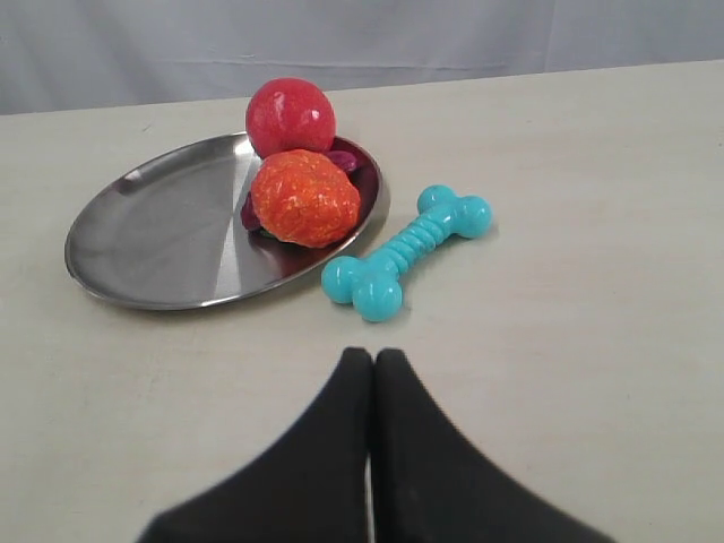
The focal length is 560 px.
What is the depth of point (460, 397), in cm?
30.4
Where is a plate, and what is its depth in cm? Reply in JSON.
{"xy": [162, 242], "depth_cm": 46.2}
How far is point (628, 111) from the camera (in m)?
0.540
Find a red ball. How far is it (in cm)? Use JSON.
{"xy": [290, 113], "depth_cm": 48.5}
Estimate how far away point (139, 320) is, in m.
0.391
